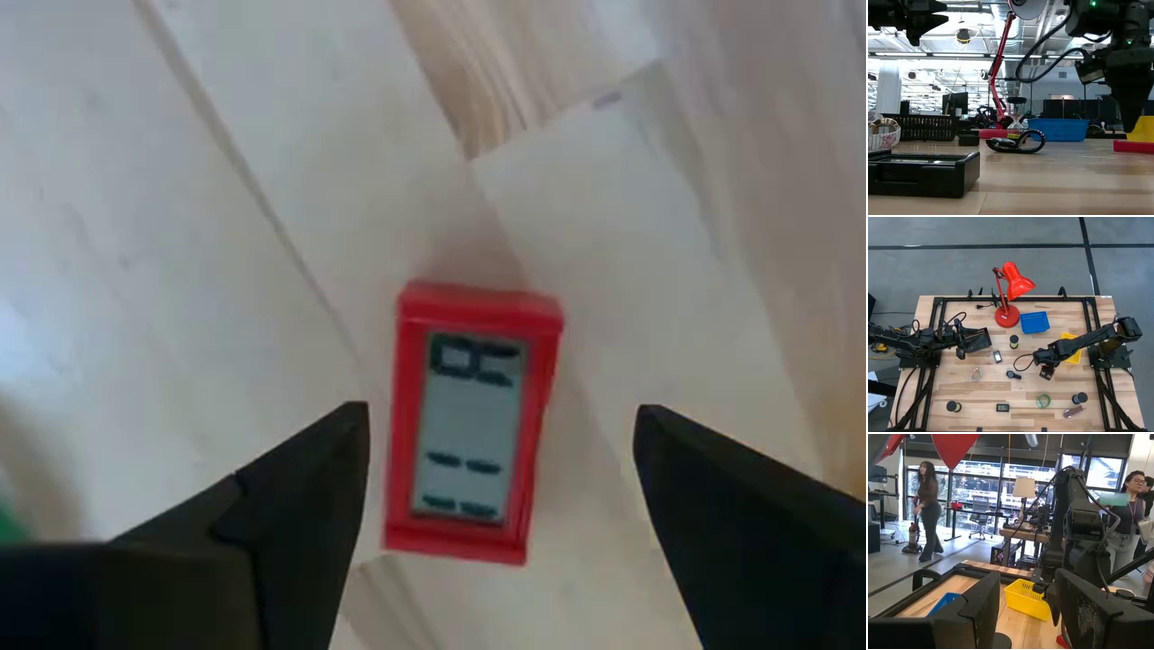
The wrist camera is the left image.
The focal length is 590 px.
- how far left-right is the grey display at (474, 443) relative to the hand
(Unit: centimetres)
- About 0.5 cm left, I think.
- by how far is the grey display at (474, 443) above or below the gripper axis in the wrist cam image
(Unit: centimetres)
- That's 1.5 cm down, gripper frame.
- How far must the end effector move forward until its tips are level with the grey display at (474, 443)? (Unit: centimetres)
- The grey display at (474, 443) is 1.8 cm ahead.
